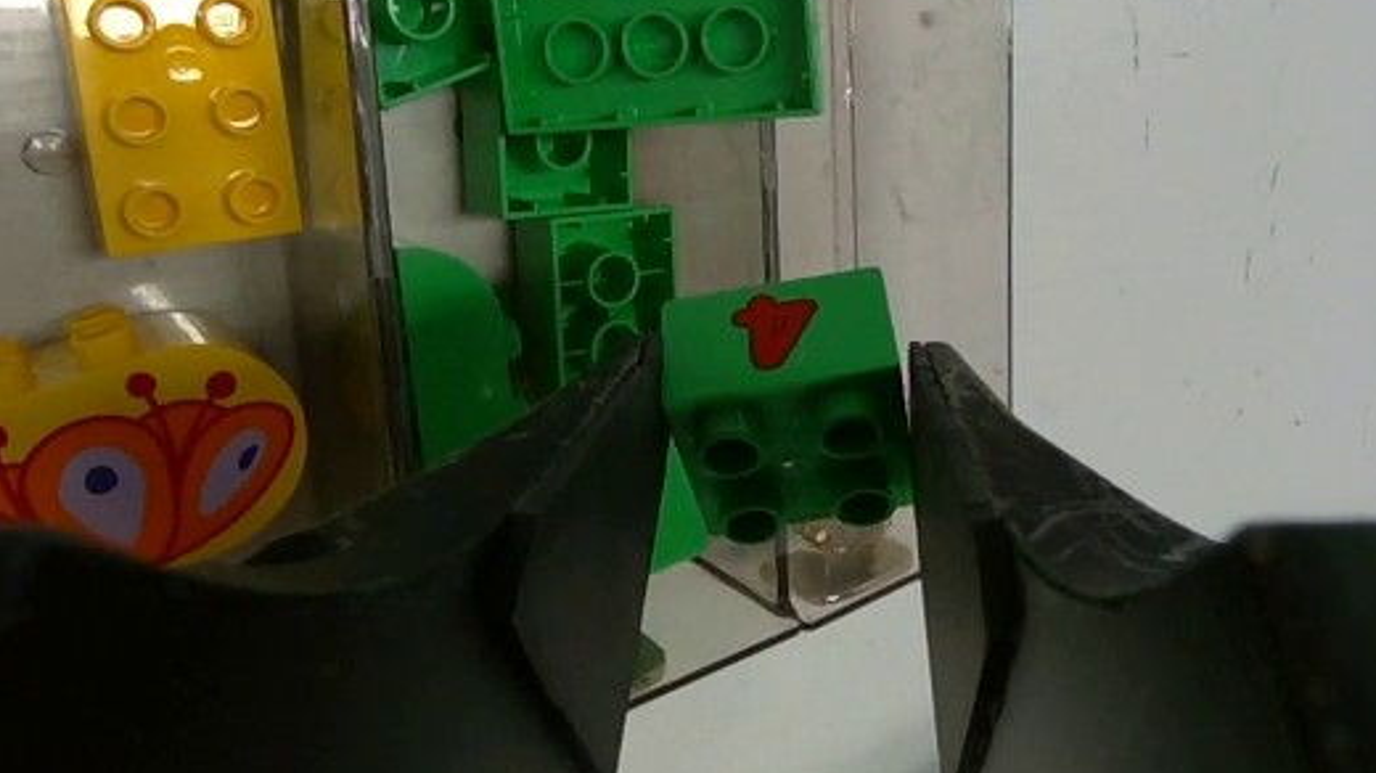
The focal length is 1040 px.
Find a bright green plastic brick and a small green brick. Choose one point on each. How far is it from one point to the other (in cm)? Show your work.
Bright green plastic brick: pixel (705, 38), depth ≈ 20.0 cm
Small green brick: pixel (594, 273), depth ≈ 23.9 cm
Difference across the image ≈ 5.5 cm
Depth difference = 23.9 − 20.0 = 3.9 cm
Distance = √(difference across the image² + depth difference²) = √(5.5² + 3.9²) = 6.7 cm
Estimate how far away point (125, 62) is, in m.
0.174
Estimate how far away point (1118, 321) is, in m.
0.409
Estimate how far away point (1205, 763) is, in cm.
4.0
